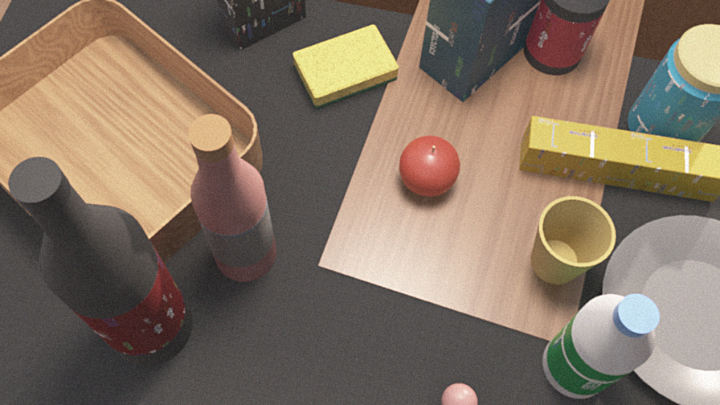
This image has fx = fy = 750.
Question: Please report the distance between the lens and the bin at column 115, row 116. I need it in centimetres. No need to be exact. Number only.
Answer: 80

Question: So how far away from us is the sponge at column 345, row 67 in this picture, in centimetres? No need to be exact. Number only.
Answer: 80

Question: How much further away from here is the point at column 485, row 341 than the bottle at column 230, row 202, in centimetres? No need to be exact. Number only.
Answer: 12

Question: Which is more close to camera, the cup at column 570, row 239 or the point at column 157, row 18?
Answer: cup at column 570, row 239

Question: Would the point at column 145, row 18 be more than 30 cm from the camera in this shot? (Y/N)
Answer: Y.

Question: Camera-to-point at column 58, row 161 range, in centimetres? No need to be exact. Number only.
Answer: 77

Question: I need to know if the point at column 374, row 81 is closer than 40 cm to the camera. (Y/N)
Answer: N.

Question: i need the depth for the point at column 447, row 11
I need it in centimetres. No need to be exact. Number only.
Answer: 73

